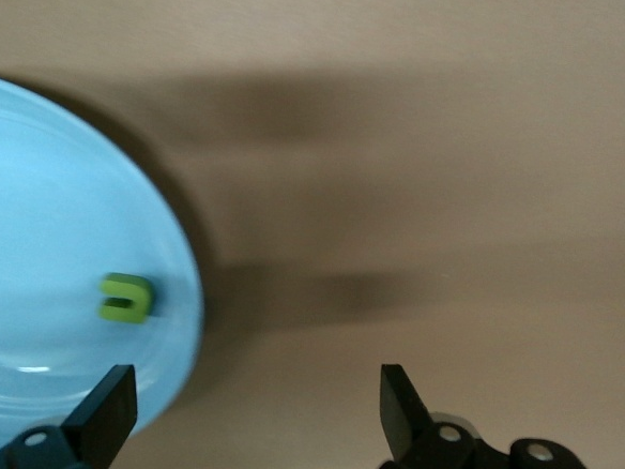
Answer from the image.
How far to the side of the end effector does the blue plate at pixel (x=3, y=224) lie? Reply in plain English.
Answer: Close to 12.1 cm left.
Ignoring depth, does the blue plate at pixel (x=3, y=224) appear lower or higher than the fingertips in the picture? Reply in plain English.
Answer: The blue plate at pixel (x=3, y=224) is higher in the picture.
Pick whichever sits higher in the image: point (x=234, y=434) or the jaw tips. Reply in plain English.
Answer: In the image, the jaw tips appear higher than point (x=234, y=434).
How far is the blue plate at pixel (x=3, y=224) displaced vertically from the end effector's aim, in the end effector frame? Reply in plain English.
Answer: Jog 5.6 cm up.
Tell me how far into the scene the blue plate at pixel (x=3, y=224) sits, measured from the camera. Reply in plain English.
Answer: Close to 19.1 cm.
